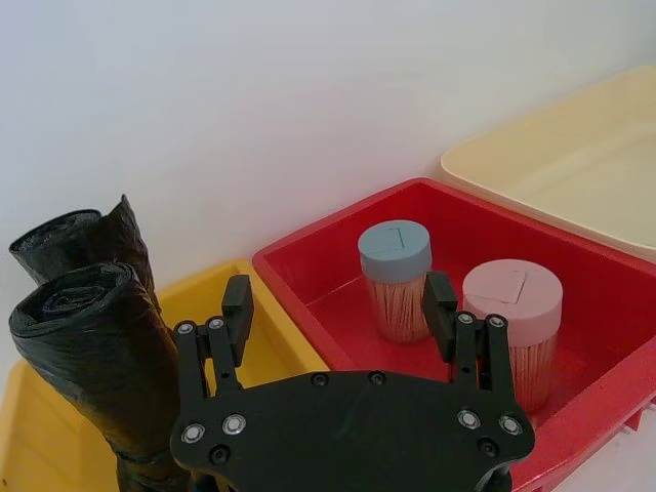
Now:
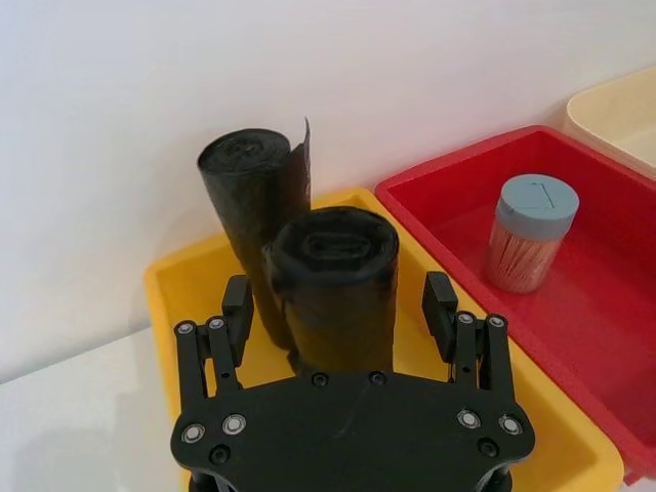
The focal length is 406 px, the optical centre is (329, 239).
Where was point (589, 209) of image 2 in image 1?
[470, 248]
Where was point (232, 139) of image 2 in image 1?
[53, 223]
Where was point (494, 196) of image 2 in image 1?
hidden
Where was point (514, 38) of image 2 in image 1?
[370, 107]
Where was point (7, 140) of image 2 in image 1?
out of view
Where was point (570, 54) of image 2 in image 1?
[435, 114]
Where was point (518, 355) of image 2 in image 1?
hidden
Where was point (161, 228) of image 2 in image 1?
hidden
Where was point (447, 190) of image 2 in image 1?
[335, 251]
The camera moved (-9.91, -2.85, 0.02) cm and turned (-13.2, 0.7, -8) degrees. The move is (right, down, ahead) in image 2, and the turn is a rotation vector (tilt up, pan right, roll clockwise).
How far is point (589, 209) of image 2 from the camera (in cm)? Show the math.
Match in image 1: (470, 248)
Lens distortion: small
With the camera's turn undone = (470, 248) rotated by (13.2, -0.7, 8) degrees = (471, 173)
Disparity in x = 471 - 589 = -118 px
Pixels from centre = 471 - 329 = 142 px
Depth = (focal length * move right - pixels from centre * move ahead) / disparity = (406 * (-9.91) - 142 * 0.02) / (-118) = (-4023.46 - 2.84) / (-118) = -4026.3 / (-118) = 34.1 cm
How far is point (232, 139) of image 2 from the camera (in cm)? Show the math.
Match in image 1: (53, 223)
Lens distortion: small
With the camera's turn undone = (53, 223) rotated by (13.2, -0.7, 8) degrees = (44, 85)
Disparity in x = 44 - 232 = -188 px
Pixels from centre = 44 - 329 = -285 px
Depth = (focal length * move right - pixels from centre * move ahead) / disparity = (406 * (-9.91) - (-285) * 0.02) / (-188) = (-4023.46 - (-5.7)) / (-188) = -4017.76 / (-188) = 21.4 cm
